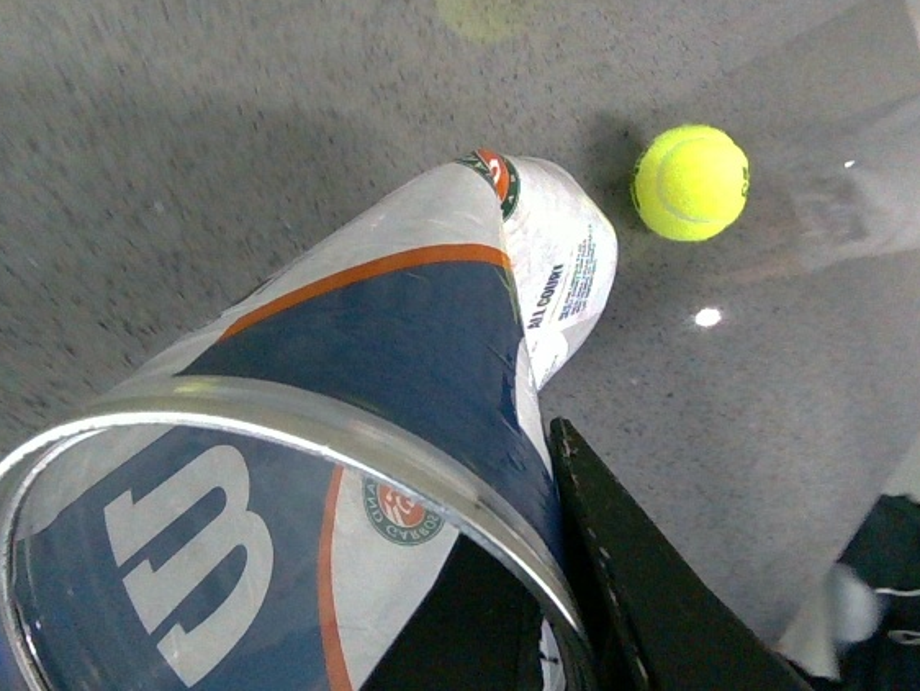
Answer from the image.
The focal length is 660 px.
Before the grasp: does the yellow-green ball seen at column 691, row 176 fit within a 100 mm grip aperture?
Yes
